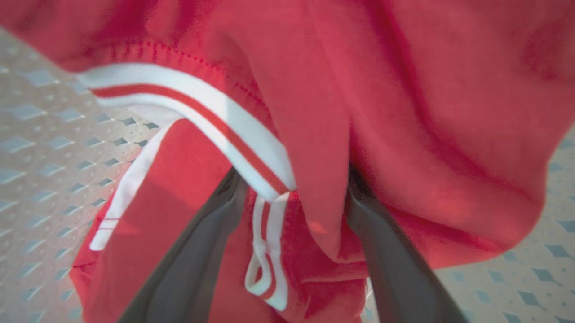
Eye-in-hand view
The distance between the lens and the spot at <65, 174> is 3.4 inches.
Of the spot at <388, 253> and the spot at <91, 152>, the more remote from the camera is the spot at <91, 152>.
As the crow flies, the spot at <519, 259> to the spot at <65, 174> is 8.3 inches.
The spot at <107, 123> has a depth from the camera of 3.7 inches.
